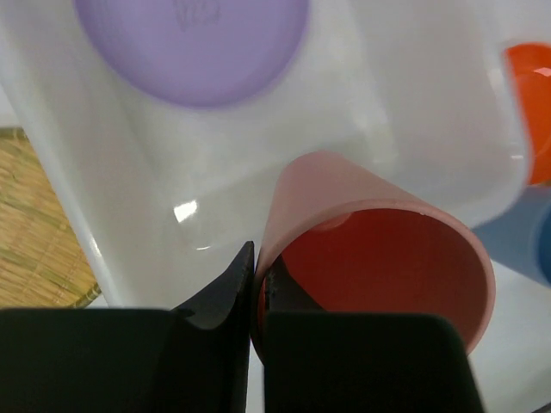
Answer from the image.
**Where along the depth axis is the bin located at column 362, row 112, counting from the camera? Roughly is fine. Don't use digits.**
Thirty-five centimetres.

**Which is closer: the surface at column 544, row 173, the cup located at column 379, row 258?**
The cup located at column 379, row 258.

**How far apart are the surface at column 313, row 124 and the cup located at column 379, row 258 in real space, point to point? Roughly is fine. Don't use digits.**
Nineteen centimetres.

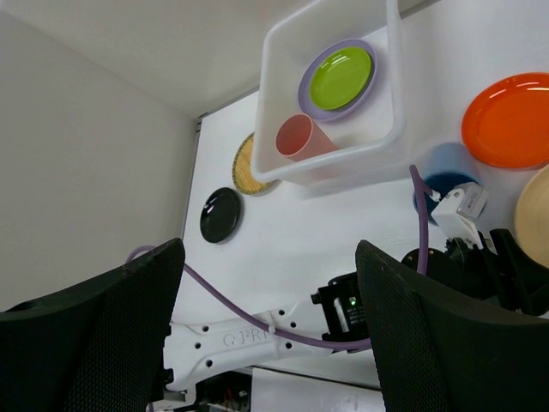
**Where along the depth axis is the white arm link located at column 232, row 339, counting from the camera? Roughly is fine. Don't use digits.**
Thirty-five centimetres.

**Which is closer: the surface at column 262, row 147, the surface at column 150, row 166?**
The surface at column 262, row 147.

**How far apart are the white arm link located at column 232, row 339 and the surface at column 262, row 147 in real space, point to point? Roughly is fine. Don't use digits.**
Forty-two centimetres.

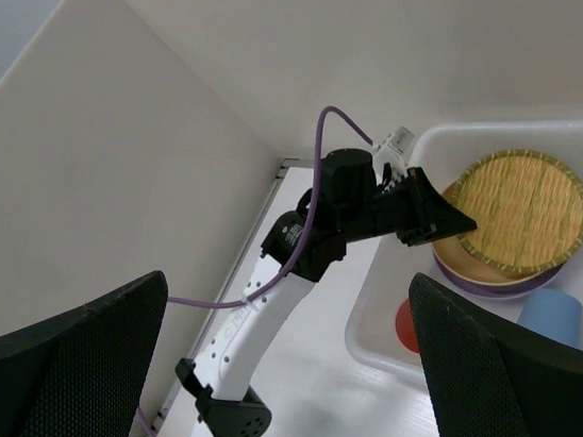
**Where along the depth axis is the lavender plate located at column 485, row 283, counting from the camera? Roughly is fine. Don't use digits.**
Fifty-seven centimetres.

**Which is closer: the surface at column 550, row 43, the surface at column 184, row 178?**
The surface at column 550, row 43.

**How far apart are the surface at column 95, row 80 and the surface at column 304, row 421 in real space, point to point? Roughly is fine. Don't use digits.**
Sixty-nine centimetres.

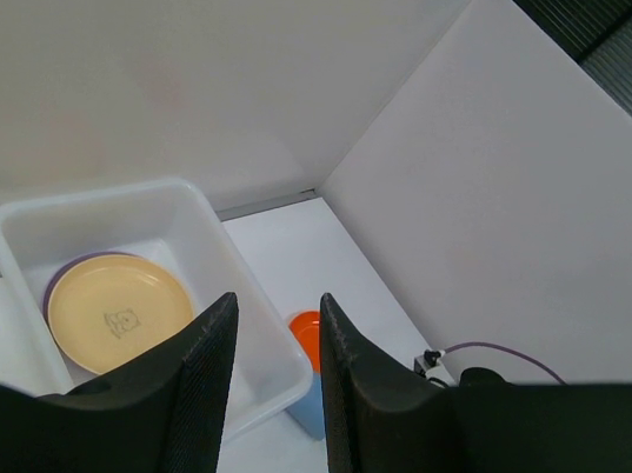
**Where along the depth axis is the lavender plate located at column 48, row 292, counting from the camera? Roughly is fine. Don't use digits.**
Sixty-two centimetres.

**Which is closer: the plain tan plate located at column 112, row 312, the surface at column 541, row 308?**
The plain tan plate located at column 112, row 312.

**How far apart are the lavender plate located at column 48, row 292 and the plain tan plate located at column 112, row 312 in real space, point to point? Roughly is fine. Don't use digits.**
Nine centimetres.

